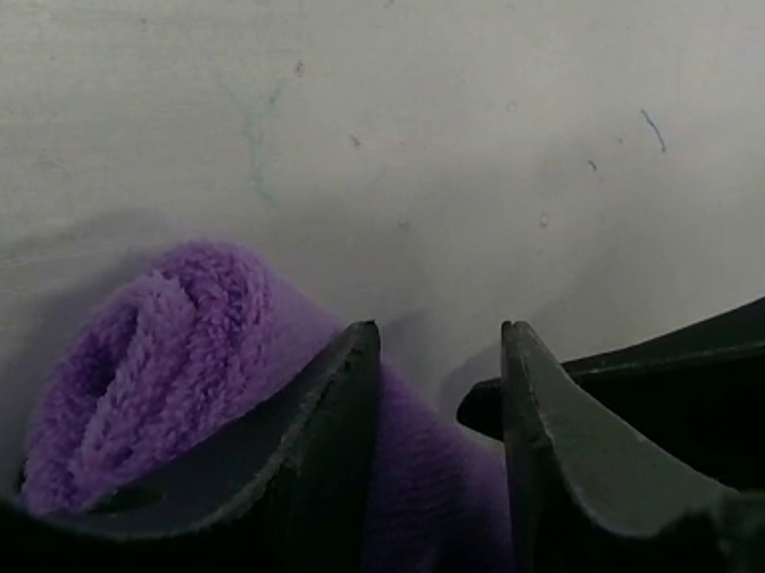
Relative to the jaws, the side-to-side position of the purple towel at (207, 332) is 3.1 centimeters left.
